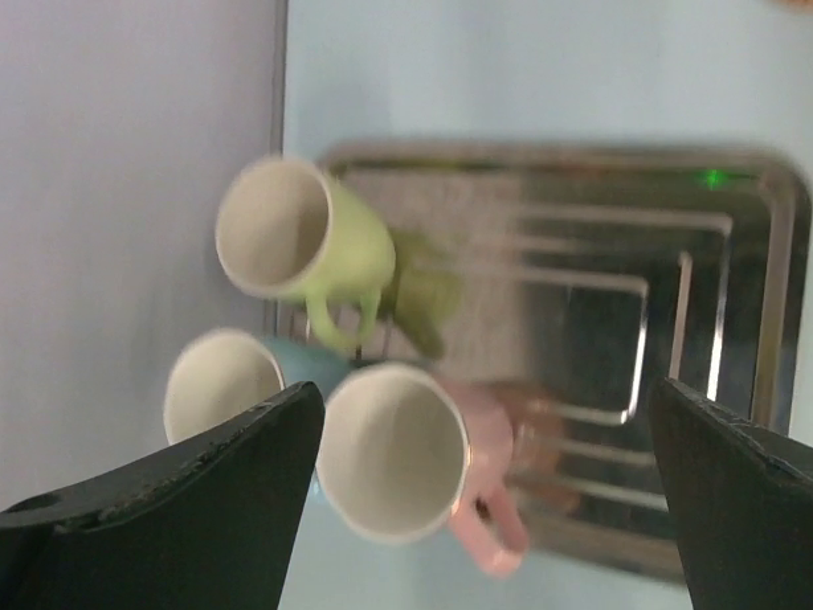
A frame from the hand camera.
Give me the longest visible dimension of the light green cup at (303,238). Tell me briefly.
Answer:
About 11.3 centimetres, I think.
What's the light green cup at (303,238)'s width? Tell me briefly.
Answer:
Somewhere near 7.8 centimetres.
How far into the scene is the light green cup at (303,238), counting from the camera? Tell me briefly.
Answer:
Looks like 40.0 centimetres.
